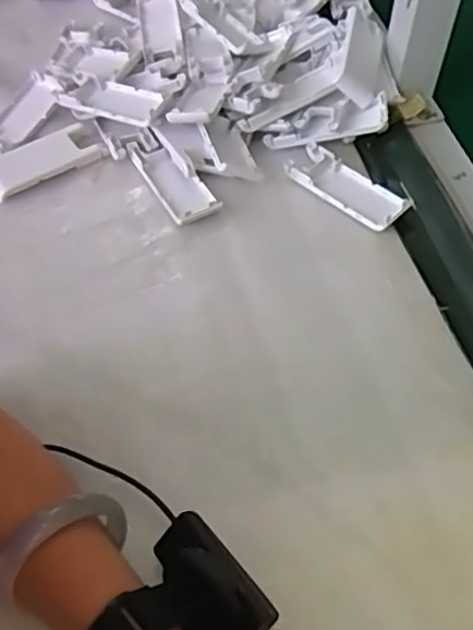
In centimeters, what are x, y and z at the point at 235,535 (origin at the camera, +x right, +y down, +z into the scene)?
(0.0, 12.8, 37.2)

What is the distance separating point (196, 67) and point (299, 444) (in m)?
0.342

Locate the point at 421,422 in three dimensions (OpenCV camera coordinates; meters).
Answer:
(0.119, 0.069, 0.421)

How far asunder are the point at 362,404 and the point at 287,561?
11.6cm

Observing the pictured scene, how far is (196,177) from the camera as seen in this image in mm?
535

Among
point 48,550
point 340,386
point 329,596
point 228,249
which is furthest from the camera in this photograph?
point 228,249

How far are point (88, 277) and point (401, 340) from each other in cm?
23.5

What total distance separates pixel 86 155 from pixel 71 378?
0.693 feet

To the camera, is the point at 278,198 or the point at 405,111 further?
the point at 405,111

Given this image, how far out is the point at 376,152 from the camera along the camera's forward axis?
579 millimetres

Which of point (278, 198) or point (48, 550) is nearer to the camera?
point (48, 550)

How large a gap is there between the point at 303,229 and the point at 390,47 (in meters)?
0.199

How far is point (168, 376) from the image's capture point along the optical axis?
0.444 m

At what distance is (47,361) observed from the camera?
0.449m

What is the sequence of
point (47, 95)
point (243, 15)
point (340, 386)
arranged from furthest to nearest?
point (243, 15)
point (47, 95)
point (340, 386)

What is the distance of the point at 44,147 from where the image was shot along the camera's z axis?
0.542m

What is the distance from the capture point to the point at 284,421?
422mm

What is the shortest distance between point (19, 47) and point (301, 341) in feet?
1.395

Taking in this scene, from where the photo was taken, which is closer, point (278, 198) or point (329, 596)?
point (329, 596)

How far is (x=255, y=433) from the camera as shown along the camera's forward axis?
1.361ft

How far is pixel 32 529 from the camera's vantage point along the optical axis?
1.023 feet

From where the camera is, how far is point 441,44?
1.901 feet

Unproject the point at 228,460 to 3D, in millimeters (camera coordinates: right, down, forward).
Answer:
(-5, 91, 402)
